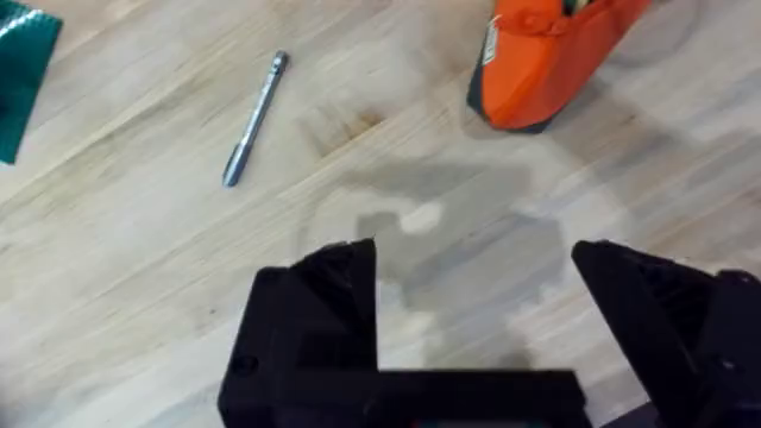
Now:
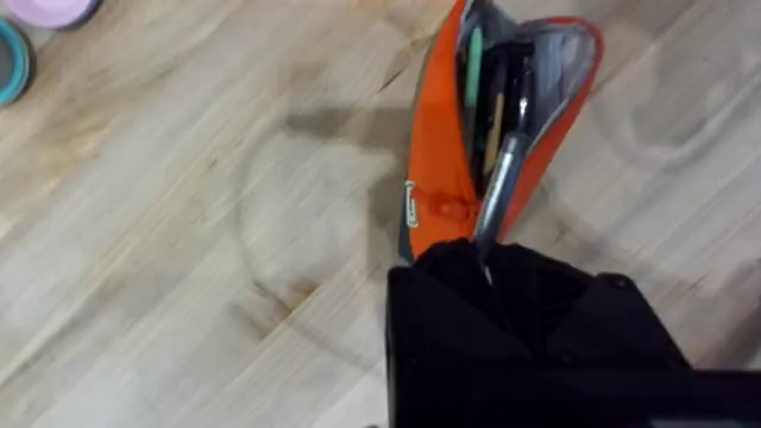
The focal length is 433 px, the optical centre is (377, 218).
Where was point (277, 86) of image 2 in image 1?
out of view
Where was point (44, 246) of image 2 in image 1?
[154, 32]
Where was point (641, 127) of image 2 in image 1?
[735, 28]
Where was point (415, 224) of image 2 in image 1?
[492, 57]
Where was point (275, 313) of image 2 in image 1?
[340, 135]
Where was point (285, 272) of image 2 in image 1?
[357, 100]
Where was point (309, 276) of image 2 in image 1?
[377, 108]
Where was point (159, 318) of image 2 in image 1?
[235, 117]
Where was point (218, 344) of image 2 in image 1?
[280, 153]
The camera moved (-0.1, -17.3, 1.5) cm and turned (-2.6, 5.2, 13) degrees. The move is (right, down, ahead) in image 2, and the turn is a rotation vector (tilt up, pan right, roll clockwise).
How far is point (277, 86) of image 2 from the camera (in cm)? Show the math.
Same point in image 1: out of view, so can't triangulate
Estimated depth ≈ 38.4 cm
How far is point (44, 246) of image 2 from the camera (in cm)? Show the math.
Same point in image 1: (154, 32)
Lens distortion: small
Corrected for the turn = (154, 32) rotated by (2.6, -5.2, -13) degrees = (55, 61)
Shift in y = 61 - 246 = -185 px
Pixels from centre = 61 - 218 = -157 px
Depth = (focal length * move down - pixels from centre * move ahead) / shift = (433 * (-17.3) - (-157) * 1.5) / (-185) = (-7490.9 - (-235.5)) / (-185) = -7255.4 / (-185) = 39.2 cm
